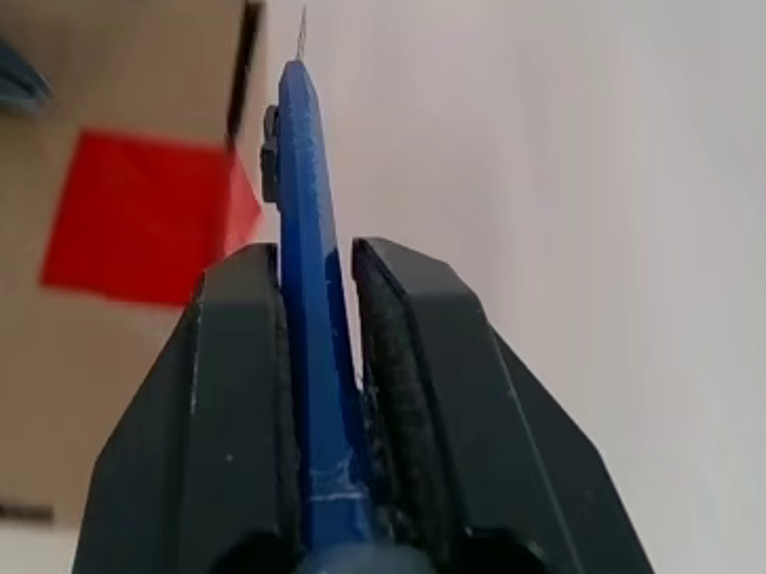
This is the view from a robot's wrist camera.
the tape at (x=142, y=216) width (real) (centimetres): 4.3
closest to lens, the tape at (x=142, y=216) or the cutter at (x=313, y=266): cutter
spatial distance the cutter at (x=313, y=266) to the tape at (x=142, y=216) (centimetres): 12.8
